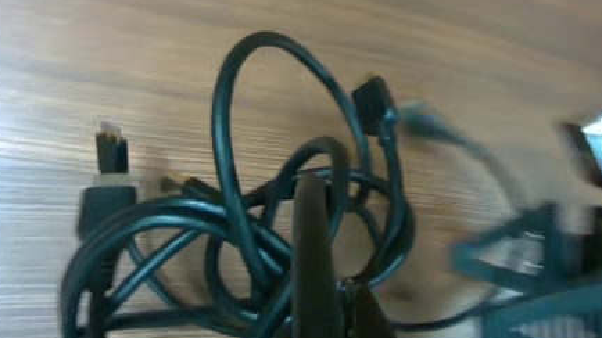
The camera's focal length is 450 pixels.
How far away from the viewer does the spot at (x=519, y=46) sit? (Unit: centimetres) Depth: 36.8 cm.
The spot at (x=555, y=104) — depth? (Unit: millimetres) I'd say 371 mm.
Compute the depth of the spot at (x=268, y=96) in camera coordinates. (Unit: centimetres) It's roughly 29.2 cm from the lens.
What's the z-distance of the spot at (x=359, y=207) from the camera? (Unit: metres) Roughly 0.297 m from the viewpoint.
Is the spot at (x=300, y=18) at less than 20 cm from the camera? no
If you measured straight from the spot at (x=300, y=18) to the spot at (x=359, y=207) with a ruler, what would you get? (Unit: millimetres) roughly 135 mm
